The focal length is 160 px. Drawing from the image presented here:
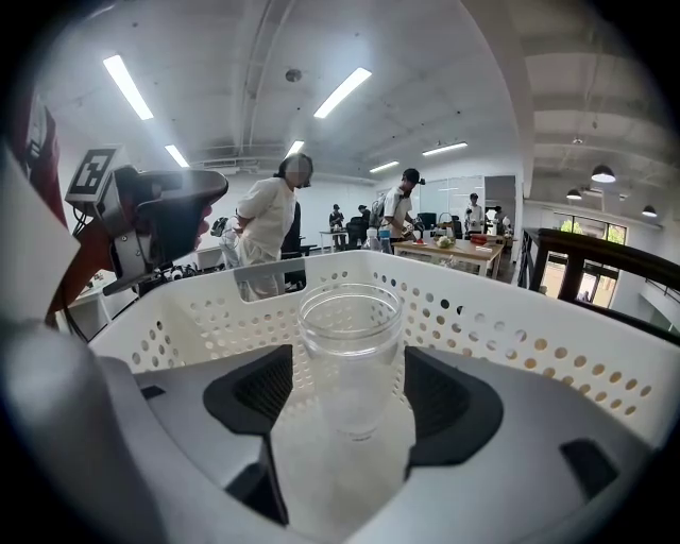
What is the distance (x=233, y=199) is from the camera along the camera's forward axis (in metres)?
4.134

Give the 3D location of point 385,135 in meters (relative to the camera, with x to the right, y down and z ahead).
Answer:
(1.209, -3.983, 3.873)

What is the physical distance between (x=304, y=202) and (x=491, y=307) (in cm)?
580.0

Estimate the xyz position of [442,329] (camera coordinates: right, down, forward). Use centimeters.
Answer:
(8.7, 5.3, 12.5)

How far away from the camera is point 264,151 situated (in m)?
3.820

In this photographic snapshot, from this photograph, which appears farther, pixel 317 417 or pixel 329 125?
pixel 329 125

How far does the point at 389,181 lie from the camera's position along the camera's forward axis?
5756 millimetres

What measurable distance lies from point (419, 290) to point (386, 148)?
636.6cm

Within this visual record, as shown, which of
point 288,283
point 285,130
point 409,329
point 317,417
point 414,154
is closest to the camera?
point 409,329

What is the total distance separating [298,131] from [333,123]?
94.3 centimetres

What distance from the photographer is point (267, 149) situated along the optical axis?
3.853 m

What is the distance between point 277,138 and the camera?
3.543m

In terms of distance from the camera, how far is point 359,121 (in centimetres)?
321.1

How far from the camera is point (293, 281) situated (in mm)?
2153

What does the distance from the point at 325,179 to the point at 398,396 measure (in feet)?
20.402

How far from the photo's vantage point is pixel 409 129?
340.3 cm

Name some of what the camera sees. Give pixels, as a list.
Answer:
- clear glass cup [347,350]

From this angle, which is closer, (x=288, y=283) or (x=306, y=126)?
(x=288, y=283)
